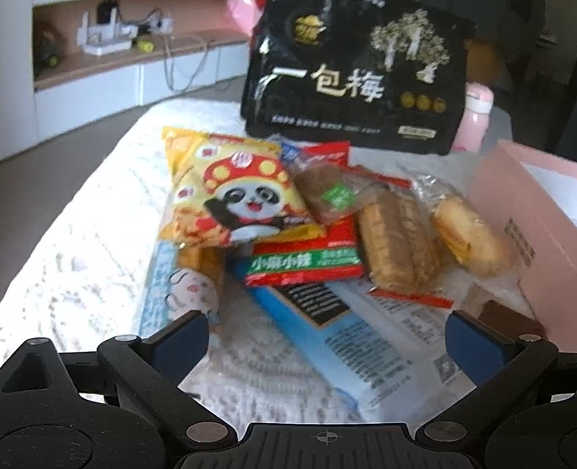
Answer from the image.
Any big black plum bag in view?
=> yes
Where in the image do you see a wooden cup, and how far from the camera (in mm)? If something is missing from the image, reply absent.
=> absent
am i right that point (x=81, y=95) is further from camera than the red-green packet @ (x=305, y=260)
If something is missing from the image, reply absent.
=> yes
